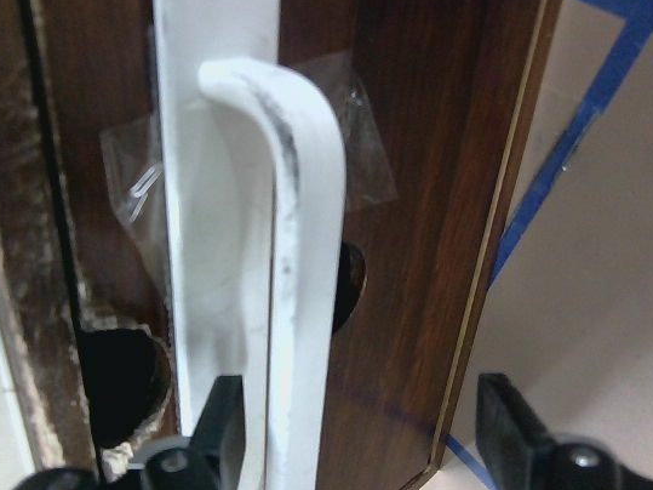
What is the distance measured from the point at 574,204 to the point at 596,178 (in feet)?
0.045

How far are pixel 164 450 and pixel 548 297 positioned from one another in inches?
7.87

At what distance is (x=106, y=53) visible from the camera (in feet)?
0.348

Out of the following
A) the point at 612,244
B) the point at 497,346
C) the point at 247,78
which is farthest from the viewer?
the point at 497,346

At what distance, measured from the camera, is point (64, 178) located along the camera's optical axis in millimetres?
110

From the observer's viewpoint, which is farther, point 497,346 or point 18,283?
point 497,346

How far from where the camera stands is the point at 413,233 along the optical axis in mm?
211

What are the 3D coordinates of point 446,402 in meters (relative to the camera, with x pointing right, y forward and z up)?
(0.064, 0.302, -0.084)

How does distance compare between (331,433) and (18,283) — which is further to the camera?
(331,433)

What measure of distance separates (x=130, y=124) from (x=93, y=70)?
0.013 m

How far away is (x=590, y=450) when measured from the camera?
105 mm

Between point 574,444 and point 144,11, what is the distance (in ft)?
0.382

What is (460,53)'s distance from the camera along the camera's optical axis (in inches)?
7.31

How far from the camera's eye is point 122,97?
0.366ft

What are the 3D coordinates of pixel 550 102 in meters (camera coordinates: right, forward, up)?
(0.090, 0.230, 0.057)

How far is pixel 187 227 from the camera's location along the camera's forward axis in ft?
0.422

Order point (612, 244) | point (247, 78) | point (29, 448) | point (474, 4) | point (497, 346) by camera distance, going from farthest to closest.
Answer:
point (497, 346) > point (612, 244) > point (474, 4) > point (29, 448) > point (247, 78)

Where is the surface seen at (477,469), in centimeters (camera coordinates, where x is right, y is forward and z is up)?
(8.5, 31.7, -12.7)

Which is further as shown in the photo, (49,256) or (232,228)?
(232,228)

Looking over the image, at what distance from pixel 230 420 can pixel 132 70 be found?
0.077m

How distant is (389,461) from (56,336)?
0.678 ft

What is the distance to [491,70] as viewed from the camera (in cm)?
20.2

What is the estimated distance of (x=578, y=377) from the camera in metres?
0.257
